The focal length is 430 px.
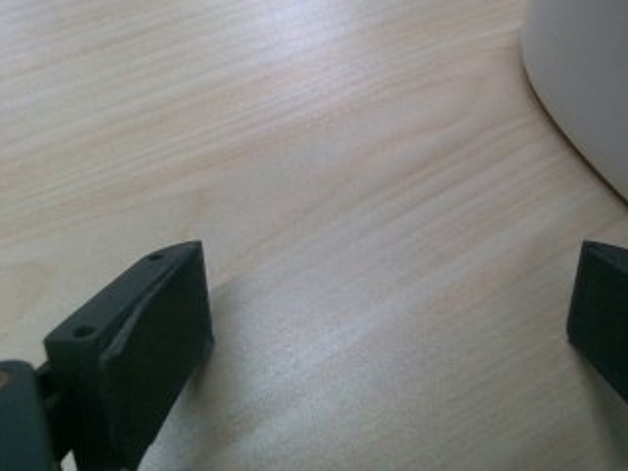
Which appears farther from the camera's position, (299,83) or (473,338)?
(299,83)

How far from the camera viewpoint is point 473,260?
4.79 inches

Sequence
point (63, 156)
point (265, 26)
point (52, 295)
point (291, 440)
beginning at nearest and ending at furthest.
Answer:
point (291, 440), point (52, 295), point (63, 156), point (265, 26)

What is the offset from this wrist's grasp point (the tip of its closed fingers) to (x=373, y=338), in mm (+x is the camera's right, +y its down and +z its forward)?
(-2, 20, 2)

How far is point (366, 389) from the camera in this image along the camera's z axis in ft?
0.356

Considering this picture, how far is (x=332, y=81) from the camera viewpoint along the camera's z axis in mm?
153

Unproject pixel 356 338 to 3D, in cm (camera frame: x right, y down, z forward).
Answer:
(1.2, 2.8, 11.5)

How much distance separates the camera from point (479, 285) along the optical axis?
118 millimetres

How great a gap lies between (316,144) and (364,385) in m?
0.078

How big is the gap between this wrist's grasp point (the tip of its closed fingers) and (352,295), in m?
0.014

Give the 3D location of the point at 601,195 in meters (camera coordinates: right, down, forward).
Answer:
(0.091, -0.013, 0.128)

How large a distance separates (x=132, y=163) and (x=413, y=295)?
0.325 feet

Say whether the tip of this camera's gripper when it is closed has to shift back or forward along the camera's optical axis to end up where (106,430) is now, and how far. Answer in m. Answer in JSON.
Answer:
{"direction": "back", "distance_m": 0.050}

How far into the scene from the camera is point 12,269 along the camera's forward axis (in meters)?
0.130

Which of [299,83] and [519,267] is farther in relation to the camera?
[299,83]

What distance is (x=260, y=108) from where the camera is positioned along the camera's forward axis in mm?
150

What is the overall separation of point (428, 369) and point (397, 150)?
70 mm

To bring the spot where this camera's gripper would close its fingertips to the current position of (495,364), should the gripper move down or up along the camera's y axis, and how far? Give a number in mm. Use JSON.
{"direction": "down", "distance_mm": 26}

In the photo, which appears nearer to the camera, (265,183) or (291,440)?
(291,440)

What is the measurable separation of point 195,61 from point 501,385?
5.86 inches

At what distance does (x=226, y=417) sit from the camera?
108 mm

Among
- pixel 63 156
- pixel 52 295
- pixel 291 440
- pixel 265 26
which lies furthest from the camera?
pixel 265 26

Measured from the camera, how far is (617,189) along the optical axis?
12.4 cm

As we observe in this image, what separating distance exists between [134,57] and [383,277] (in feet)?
0.408

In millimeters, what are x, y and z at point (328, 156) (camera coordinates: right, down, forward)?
(5, -26, 140)

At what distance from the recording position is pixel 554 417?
4.00 inches

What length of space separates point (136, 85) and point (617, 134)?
15.9 cm
